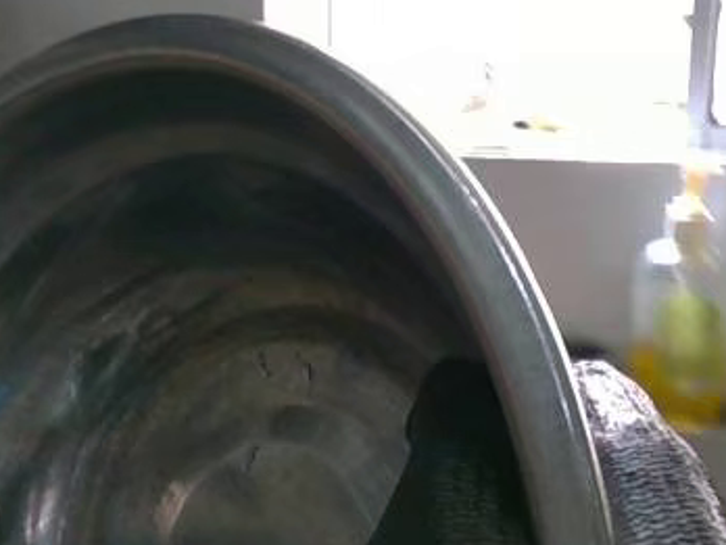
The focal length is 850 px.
real distance the spot at 117,441 to the spot at 23,111: 2.4in
the spot at 516,324 z-depth: 2.6in
the spot at 170,230 range from camera: 5.4in
depth reading for the spot at 457,199: 2.8in
more remote of the spot at 23,111 and the spot at 117,441: the spot at 117,441
depth separation the spot at 389,151 to the spot at 343,452: 2.2in
